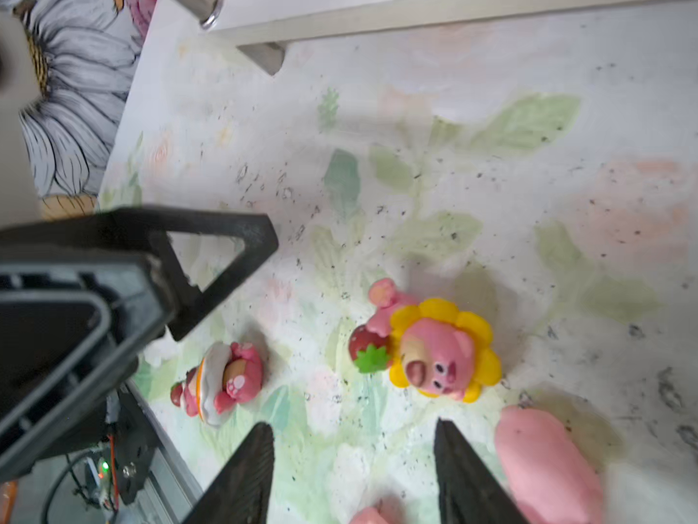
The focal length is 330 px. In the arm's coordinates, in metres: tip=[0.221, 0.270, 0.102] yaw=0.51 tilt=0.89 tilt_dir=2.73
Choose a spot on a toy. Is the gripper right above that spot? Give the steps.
Toy: pixel (444, 360)
Going straight down, the gripper lands at: (430, 401)
Gap right in the picture ≈ 0.009 m
Gap up in the picture ≈ 0.016 m
Picture right, in the arm's axes = (cos(yaw), sin(yaw)) = (cos(0.51), sin(0.51)) = (0.873, 0.488)
Picture up, in the arm's axes = (-sin(yaw), cos(yaw)) = (-0.488, 0.873)
Move = gap right × picture right + gap up × picture up = 0.009 × (0.873, 0.488) + 0.016 × (-0.488, 0.873) = (0.000, 0.018) m
Target = tip + move = (0.221, 0.270) + (0.000, 0.018) = (0.221, 0.288) m
Distance to move = √(0.000² + 0.018²) = 0.018 m
Lined up (within 0.02 m)? 0.018 < 0.02, so yes
